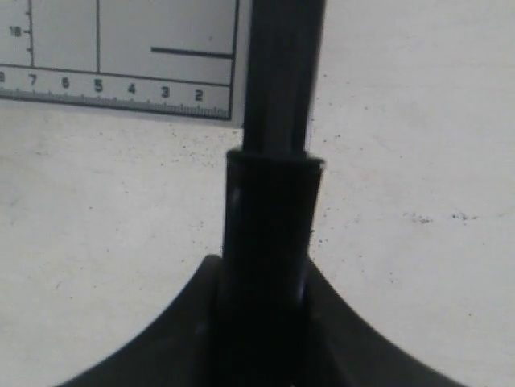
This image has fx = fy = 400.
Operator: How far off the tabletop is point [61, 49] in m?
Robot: 0.037
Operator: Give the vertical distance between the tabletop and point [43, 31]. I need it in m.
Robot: 0.037
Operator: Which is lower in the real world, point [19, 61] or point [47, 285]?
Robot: point [47, 285]
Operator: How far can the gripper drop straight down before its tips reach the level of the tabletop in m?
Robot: 0.040
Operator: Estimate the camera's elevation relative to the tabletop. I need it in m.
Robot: 0.148
